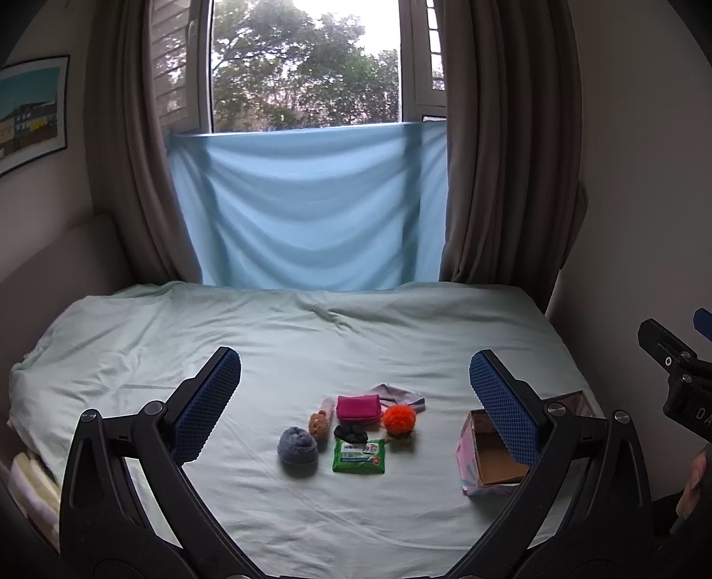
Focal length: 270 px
- Judging from the image, how far is the bed at x=312, y=338 from the orange pom-pom at x=398, y=417, in mm?
= 377
- Judging from the image, how far is the blue-grey yarn ball at x=297, y=445 from the pink pouch at x=358, y=408, in mm?
= 162
- Judging from the image, how far is the spot at pixel x=309, y=280 from the small brown bear at x=318, y=424, in mm?
= 761
- Judging from the image, how far is the green wipes pack at x=359, y=455 from the black scrunchie at x=349, y=432, in mm?
= 60
- Judging from the image, how far is the pale cloth at x=401, y=393 from the light blue cloth at x=307, y=205, in mm?
= 778
- Judging from the image, how far is the spot at pixel x=356, y=496 from the spot at pixel x=175, y=256, in mm?
= 1112
- how far away is the bed at x=312, y=338 from the camera in this shot
In mm, please.
= 792
